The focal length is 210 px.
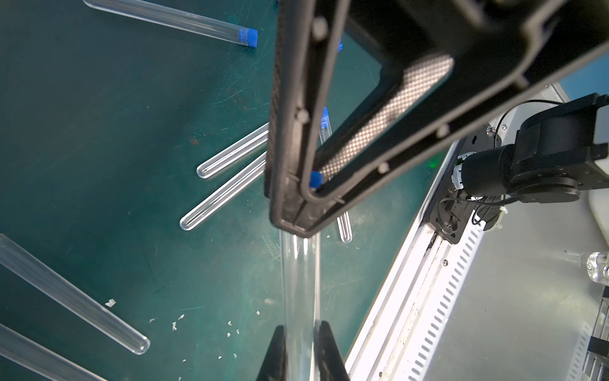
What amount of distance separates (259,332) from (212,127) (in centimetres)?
21.8

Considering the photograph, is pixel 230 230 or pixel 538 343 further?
pixel 538 343

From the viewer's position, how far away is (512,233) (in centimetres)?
37.5

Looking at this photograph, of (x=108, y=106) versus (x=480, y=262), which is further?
(x=480, y=262)

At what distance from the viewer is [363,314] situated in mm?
284

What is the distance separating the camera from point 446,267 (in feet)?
1.074

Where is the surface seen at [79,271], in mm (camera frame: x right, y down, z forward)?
(-201, 60, 192)

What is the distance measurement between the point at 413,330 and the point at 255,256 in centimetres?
25.0

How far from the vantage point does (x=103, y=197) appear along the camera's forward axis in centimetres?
19.8

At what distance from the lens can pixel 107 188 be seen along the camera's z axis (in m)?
0.199

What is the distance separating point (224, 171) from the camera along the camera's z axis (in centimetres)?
23.1

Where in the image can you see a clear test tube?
[300,280]

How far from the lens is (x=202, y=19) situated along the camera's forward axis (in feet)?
0.742

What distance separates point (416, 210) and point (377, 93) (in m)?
0.297

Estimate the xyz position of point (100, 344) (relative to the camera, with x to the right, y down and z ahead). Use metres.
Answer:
(-0.186, 0.124, 0.196)

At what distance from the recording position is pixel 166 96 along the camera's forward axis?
0.709 ft

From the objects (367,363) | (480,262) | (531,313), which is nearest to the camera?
(367,363)

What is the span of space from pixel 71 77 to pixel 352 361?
416mm
